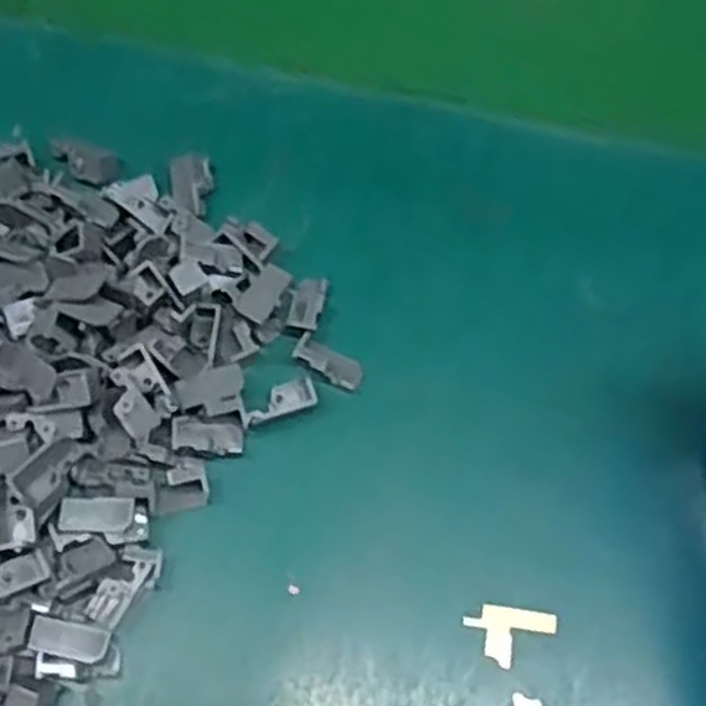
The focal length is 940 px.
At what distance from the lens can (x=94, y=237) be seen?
0.981 feet

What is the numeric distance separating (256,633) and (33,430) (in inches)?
3.43

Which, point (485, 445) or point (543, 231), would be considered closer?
point (485, 445)

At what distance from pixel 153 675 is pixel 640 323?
0.630 feet

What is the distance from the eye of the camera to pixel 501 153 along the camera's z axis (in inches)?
12.93

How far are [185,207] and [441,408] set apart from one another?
0.108 metres

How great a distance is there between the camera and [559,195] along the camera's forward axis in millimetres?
328

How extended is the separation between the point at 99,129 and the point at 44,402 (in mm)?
106

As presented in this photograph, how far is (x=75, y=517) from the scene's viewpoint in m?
0.266

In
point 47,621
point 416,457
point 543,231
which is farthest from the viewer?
point 543,231

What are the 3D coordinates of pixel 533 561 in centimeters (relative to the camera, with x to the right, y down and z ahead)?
(5.4, 6.2, 27.9)

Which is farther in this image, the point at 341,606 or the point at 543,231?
the point at 543,231

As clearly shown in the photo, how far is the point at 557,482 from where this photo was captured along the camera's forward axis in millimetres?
287

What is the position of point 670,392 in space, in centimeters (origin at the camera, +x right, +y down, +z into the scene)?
(10.2, 1.3, 30.8)

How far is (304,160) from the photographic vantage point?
327 millimetres

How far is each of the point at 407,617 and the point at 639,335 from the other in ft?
0.403

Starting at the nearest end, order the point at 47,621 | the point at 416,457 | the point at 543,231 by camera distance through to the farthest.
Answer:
the point at 47,621
the point at 416,457
the point at 543,231

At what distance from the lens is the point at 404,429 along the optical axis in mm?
292

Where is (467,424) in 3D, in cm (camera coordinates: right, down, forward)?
(3.5, 2.3, 29.3)

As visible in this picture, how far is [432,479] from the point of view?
287 mm

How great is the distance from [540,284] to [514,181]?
1.46 inches

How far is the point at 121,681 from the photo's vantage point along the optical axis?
261mm
